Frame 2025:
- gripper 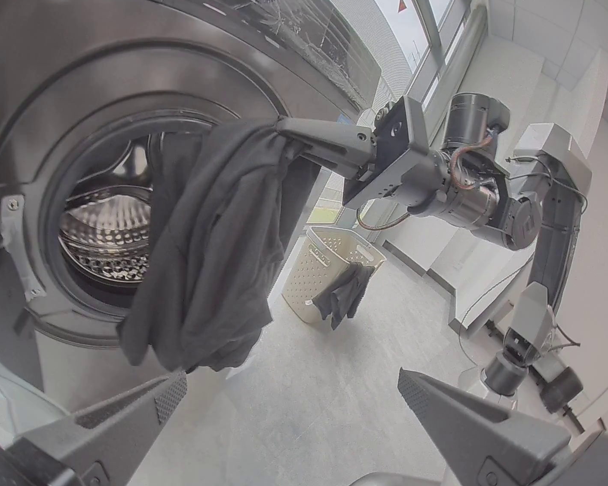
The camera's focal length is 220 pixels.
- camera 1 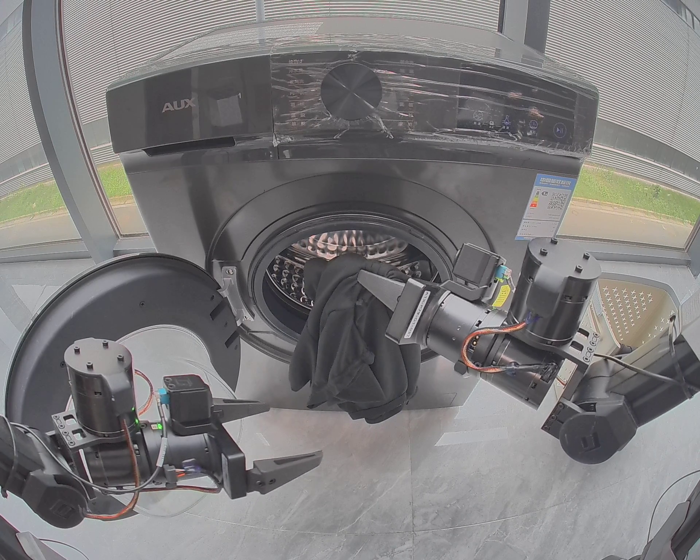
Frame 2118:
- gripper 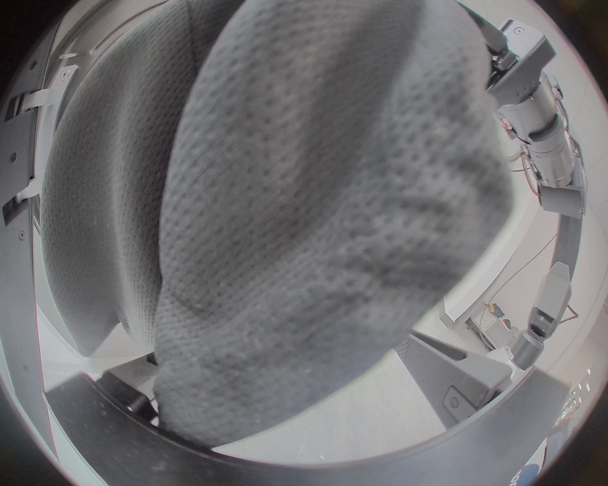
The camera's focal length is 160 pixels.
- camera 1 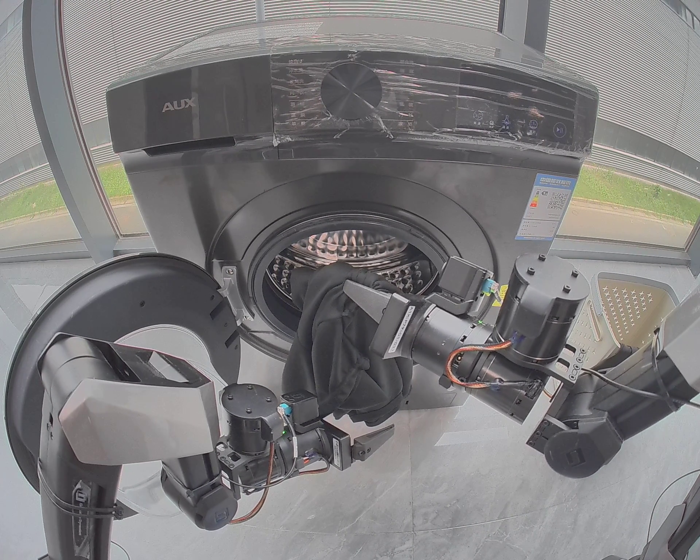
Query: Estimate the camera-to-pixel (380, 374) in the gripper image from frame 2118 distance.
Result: 20.9 inches or so.
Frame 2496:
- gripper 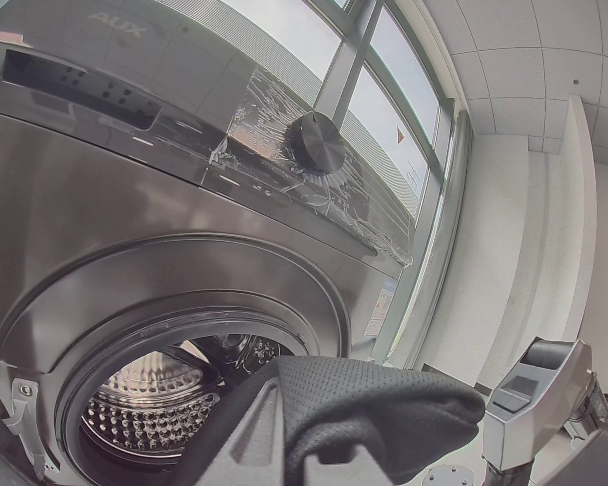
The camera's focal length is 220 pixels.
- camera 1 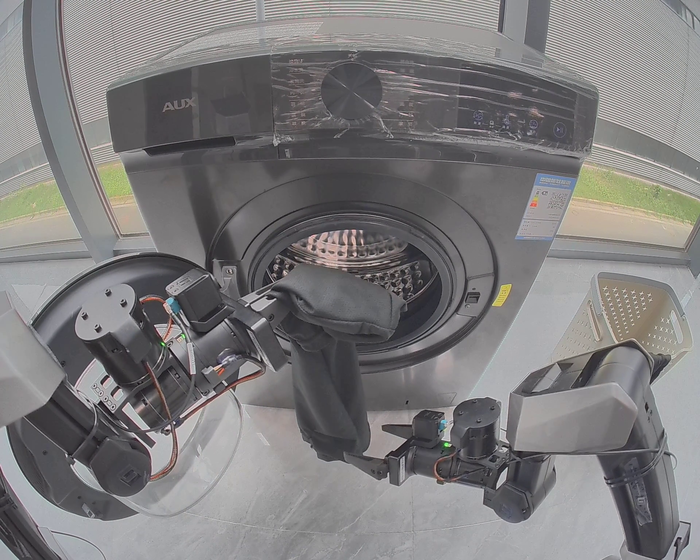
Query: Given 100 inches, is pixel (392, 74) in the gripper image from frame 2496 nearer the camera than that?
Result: Yes.
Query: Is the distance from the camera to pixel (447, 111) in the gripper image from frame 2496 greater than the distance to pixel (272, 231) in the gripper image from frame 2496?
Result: Yes.
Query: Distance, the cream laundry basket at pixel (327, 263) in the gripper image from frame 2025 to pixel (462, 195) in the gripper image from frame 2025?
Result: It comes to 25.7 inches.
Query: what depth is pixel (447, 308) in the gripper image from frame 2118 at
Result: Somewhere near 51.6 inches.
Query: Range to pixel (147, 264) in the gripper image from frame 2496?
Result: About 5.2 inches.
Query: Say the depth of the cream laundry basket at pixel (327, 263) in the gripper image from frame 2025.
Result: Roughly 32.1 inches from the viewpoint.
